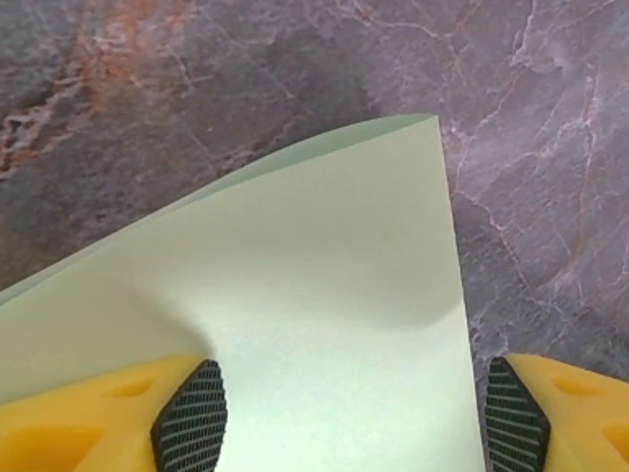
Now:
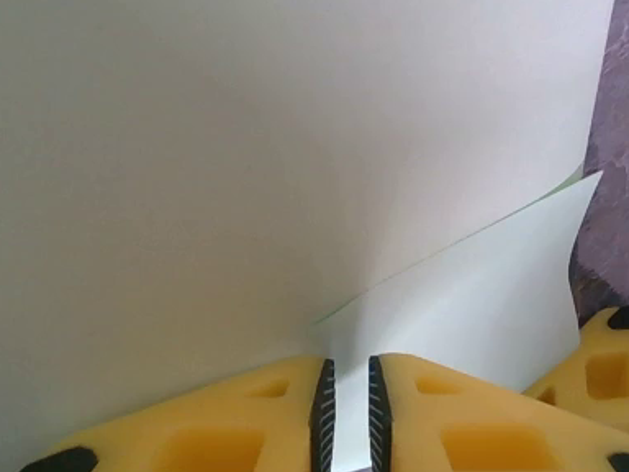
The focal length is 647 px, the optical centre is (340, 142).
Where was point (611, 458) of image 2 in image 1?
on the gripper
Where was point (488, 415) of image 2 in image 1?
moved
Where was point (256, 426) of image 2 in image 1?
on the gripper
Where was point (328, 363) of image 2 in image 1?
on the gripper
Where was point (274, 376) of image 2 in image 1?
on the gripper
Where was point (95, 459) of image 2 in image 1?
on the gripper
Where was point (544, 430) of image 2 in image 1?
on the gripper
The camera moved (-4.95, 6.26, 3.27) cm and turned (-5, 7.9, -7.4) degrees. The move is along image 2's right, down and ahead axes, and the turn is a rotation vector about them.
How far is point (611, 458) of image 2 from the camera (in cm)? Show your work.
In image 1: it moves with the camera, so can't triangulate
Depth by eye ≈ 6.2 cm
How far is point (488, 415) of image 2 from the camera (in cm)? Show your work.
In image 1: it moved, so can't triangulate
Depth by eye ≈ 7.1 cm
